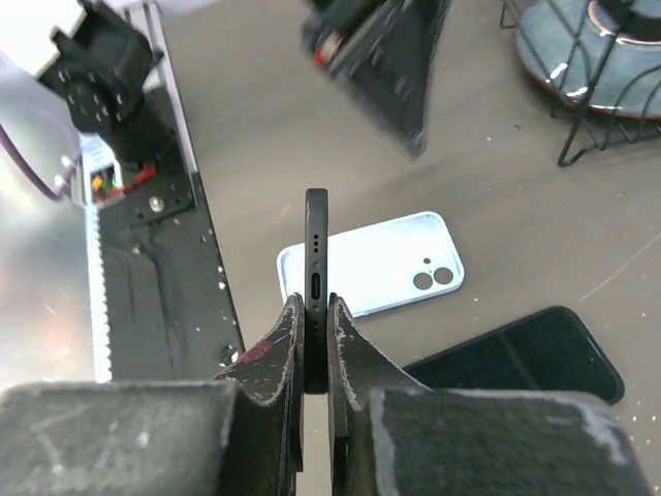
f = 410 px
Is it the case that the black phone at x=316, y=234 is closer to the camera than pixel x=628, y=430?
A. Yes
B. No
A
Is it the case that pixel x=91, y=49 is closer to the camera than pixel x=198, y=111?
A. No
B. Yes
B
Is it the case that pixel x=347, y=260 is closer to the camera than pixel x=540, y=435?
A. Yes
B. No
B
